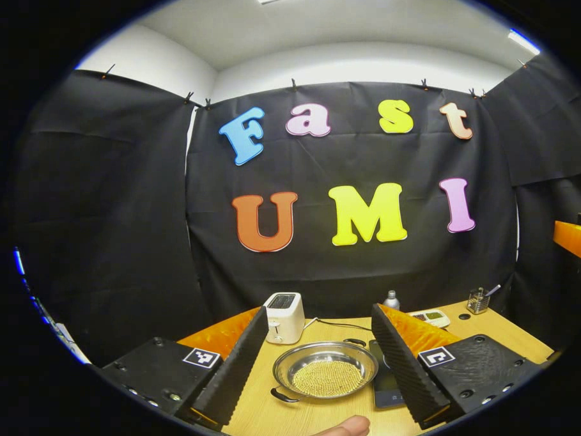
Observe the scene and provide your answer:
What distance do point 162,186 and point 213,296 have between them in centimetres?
67.5

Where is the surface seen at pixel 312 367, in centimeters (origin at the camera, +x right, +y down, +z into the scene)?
(4.0, 48.6, 43.8)

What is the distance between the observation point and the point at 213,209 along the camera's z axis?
3.236 feet

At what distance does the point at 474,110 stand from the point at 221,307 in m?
1.940

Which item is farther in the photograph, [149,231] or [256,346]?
[149,231]

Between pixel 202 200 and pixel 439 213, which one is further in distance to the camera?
pixel 202 200

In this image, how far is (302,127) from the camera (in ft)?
3.093

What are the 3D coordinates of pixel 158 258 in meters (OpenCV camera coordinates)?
(-0.625, 0.204, 0.795)

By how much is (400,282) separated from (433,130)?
0.873 m

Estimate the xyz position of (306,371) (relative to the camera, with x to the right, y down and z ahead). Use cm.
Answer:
(1.9, 48.9, 42.0)

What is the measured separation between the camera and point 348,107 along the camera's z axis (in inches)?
35.85

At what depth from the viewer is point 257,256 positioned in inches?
36.11

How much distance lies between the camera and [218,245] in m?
0.957

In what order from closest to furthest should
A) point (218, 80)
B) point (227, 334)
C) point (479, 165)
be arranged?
point (227, 334)
point (479, 165)
point (218, 80)

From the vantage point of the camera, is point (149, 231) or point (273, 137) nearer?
point (149, 231)

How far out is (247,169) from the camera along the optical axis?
980 mm

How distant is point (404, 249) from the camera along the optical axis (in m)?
0.779

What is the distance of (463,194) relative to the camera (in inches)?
27.48

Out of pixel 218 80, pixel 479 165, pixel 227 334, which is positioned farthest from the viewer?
pixel 218 80

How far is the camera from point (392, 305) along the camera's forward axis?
0.544 metres

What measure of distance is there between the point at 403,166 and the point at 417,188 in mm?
131

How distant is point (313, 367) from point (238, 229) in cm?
72.7

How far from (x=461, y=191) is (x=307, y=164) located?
0.761 metres
